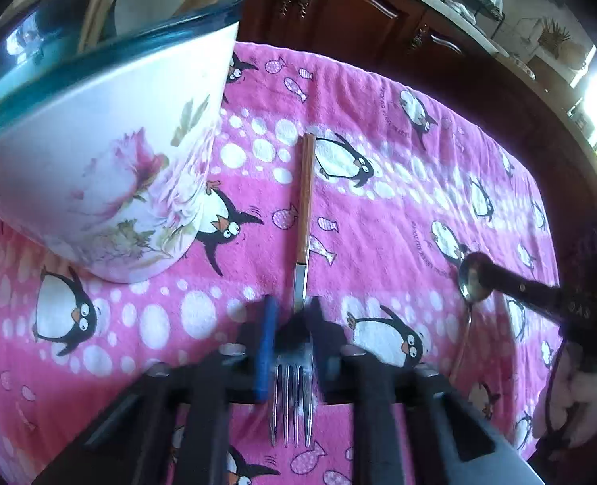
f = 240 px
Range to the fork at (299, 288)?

Relative to the camera, the fork at (299, 288) sits at a depth of 0.130 meters.

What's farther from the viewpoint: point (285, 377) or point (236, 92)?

Given point (285, 377) and point (236, 92), the farther one from the lens is point (236, 92).

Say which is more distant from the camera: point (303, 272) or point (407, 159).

Looking at point (303, 272) and point (407, 159), the one further back is point (407, 159).

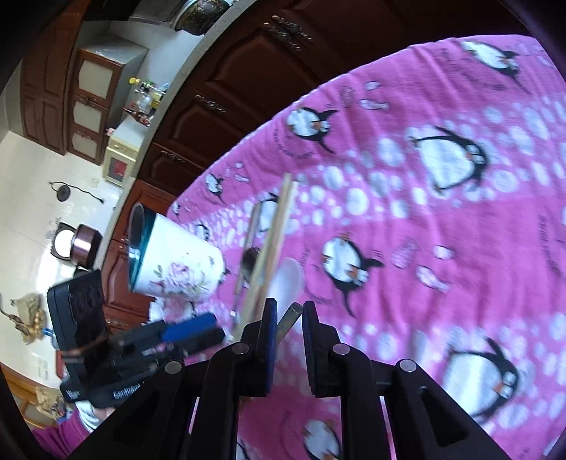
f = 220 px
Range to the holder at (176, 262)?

Relative to the camera, the holder at (176, 262) sits at a depth of 0.249 meters.

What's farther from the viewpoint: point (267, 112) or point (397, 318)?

Given point (267, 112) and point (397, 318), the farther one from the lens is point (267, 112).

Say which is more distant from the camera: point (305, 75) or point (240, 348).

Looking at point (305, 75) and point (240, 348), the one further back is point (305, 75).

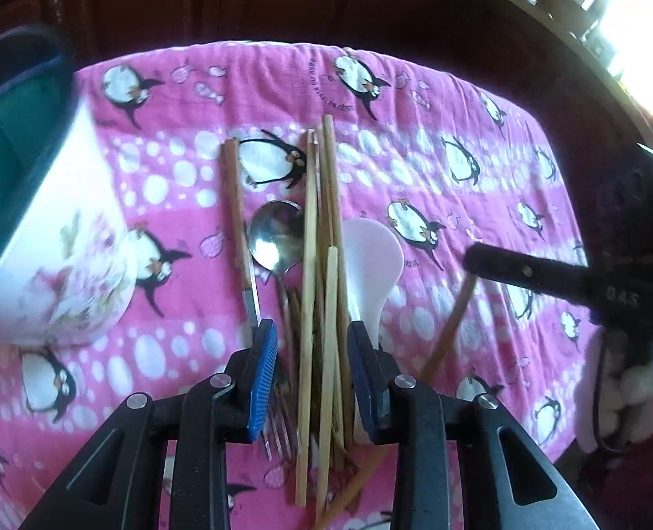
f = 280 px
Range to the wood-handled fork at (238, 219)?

Relative to the camera, the wood-handled fork at (238, 219) sits at a depth of 0.163 meters.

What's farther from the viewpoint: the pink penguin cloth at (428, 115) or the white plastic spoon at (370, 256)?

Given the pink penguin cloth at (428, 115) and the white plastic spoon at (370, 256), the farther one from the lens is the pink penguin cloth.

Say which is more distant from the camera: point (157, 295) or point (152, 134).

Looking at point (157, 295) and point (152, 134), the one further back is point (152, 134).

